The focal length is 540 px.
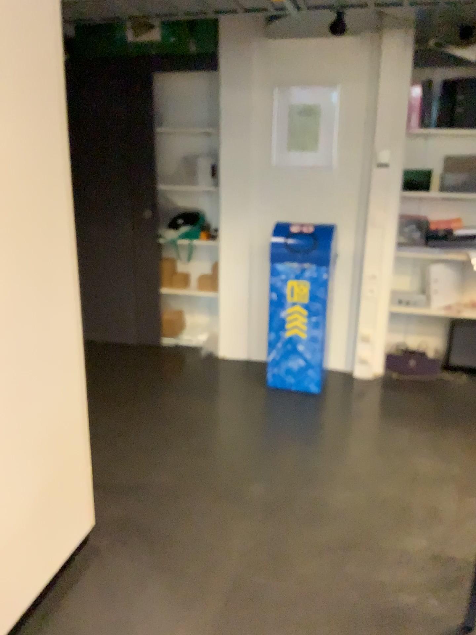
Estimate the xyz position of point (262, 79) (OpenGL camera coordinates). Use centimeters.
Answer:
(16, 154, -352)

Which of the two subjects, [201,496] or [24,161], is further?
[201,496]

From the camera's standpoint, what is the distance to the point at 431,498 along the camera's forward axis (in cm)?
242

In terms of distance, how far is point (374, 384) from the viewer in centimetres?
368

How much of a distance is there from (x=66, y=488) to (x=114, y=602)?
41 cm

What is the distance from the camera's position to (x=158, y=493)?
7.93 ft

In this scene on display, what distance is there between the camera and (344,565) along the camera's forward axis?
201 cm

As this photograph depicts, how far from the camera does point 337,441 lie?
291 centimetres

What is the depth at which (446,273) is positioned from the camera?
148 inches

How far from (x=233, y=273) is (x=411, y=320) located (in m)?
1.39

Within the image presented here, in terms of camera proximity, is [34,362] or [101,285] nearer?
[34,362]

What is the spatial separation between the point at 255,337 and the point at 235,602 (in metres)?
2.33

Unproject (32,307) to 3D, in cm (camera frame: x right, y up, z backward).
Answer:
(-62, 2, -162)

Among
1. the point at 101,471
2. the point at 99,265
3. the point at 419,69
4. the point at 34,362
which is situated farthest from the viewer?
the point at 99,265

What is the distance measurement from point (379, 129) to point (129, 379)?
7.61 feet

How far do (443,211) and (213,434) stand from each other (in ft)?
7.33

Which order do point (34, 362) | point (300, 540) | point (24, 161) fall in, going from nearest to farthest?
point (24, 161)
point (34, 362)
point (300, 540)

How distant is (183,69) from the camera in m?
3.78

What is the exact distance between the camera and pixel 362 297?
3648 millimetres

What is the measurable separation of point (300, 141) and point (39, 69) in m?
2.28

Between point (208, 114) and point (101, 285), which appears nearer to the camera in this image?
point (208, 114)

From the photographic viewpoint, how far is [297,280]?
10.8ft

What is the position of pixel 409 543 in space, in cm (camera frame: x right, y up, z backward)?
(67, -90, -213)
